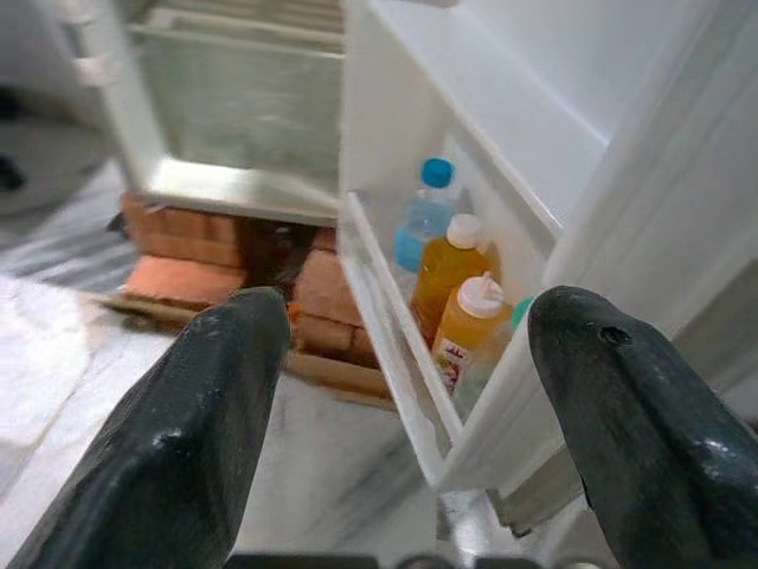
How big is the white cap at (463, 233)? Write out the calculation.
Real size ≈ 3.1 cm
Edges: (463, 213), (463, 248)
Size in the image = 248 - 213 = 35 px
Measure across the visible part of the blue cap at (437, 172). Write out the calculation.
Real size ≈ 2.7 cm
Edges: (423, 168), (451, 177)
Size in the image = √((451 - 423)² + (177 - 168)²) = 29 px
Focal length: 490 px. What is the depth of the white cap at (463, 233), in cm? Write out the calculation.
Depth = focal length × real size / size in the image = 490 × 3.1 / 35 = 43.4 cm
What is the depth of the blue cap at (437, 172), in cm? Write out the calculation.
Depth = focal length × real size / size in the image = 490 × 2.7 / 29 = 45.6 cm
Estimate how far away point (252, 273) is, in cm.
94.6
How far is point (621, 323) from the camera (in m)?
0.08
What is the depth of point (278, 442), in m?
0.81
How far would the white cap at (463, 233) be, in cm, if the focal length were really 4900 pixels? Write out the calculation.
Depth = focal length × real size / size in the image = 4900 × 3.1 / 35 = 434.0 cm
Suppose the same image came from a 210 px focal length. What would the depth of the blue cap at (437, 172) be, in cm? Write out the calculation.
Depth = focal length × real size / size in the image = 210 × 2.7 / 29 = 19.6 cm
